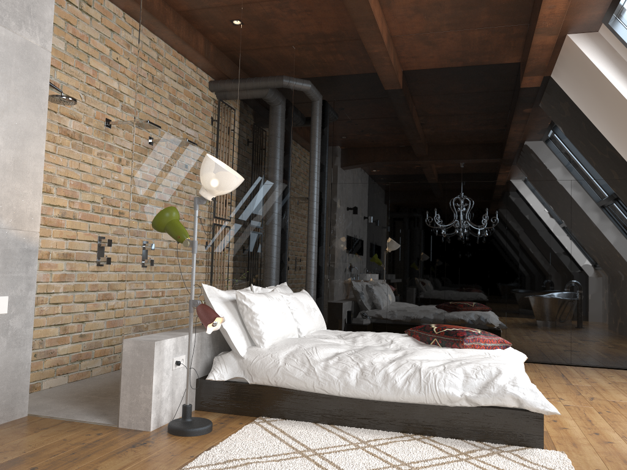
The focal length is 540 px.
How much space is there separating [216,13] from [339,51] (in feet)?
7.06

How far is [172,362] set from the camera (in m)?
3.23

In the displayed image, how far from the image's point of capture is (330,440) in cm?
293

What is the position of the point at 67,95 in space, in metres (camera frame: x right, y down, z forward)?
(-1.87, -1.06, 4.12)

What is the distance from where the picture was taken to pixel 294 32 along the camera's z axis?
18.4 ft

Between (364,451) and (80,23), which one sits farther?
(80,23)

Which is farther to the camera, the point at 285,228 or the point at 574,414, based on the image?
the point at 285,228

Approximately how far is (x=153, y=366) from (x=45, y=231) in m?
1.57

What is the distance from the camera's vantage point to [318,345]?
12.0 ft

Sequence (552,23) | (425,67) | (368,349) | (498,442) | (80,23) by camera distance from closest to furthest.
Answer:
(498,442), (368,349), (80,23), (552,23), (425,67)

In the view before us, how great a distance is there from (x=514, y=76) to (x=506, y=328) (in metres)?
2.84

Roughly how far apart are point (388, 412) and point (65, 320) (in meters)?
2.55

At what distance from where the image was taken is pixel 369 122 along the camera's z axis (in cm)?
662

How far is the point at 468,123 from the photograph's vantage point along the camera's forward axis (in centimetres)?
628

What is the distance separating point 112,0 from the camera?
15.0 ft

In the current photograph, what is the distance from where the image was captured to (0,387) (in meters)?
3.06

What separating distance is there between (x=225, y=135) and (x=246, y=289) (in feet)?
4.08

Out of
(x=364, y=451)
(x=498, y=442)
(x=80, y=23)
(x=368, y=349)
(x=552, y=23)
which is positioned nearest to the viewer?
(x=364, y=451)

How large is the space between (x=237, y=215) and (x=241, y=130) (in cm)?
73

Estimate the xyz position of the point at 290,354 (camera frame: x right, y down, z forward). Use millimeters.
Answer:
(-147, 764, 3467)

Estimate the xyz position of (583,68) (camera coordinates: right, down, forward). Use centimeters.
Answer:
(258, -160, 520)

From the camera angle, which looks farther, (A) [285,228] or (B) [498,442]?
(A) [285,228]

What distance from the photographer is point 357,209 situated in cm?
658
